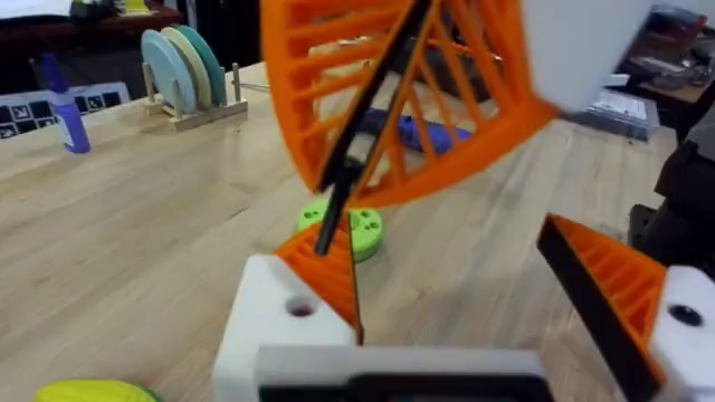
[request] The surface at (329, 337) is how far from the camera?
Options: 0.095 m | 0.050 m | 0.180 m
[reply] 0.095 m
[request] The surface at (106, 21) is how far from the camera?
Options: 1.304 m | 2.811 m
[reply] 1.304 m
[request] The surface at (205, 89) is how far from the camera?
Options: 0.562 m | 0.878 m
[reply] 0.562 m
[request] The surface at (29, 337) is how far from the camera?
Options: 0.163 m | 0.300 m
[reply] 0.300 m
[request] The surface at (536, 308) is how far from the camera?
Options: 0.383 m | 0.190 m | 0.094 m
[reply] 0.383 m
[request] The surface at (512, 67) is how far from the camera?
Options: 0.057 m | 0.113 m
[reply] 0.113 m
